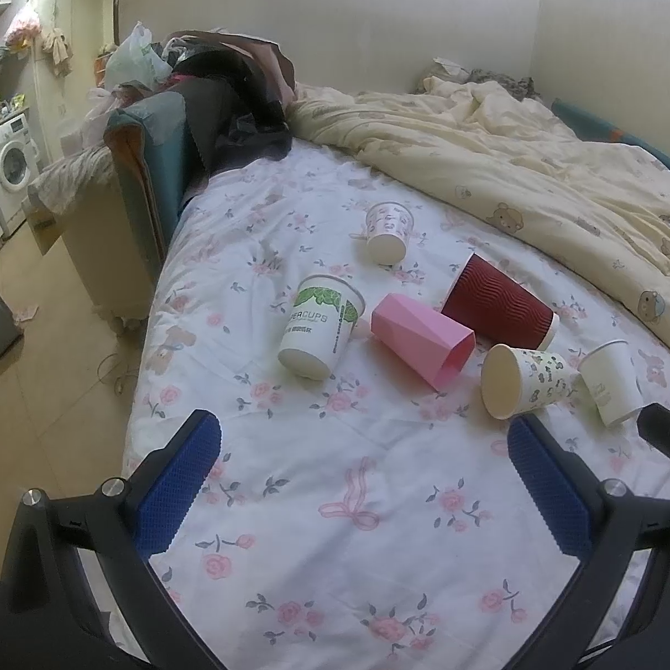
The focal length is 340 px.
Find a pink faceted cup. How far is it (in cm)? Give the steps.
Pixel: (419, 339)
Endpoints: (401, 359), (440, 313)
Size in the image = √((440 - 401)² + (359 - 313)²) = 60 px
Real size ≈ 5.7 cm
Depth = focal length · real size / size in the image = 340 · 5.7 / 60 = 32.3 cm
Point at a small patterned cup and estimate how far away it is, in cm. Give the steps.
Pixel: (389, 231)
Endpoints: (366, 234), (409, 234)
Size in the image = 409 - 366 = 43 px
Real size ≈ 5.8 cm
Depth = focal length · real size / size in the image = 340 · 5.8 / 43 = 45.9 cm
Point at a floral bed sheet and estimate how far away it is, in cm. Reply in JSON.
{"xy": [361, 487], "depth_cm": 24.8}
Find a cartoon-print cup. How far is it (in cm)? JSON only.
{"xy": [523, 380], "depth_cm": 26.5}
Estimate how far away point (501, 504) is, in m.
0.241
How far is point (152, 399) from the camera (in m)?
0.258
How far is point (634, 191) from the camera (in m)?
0.603
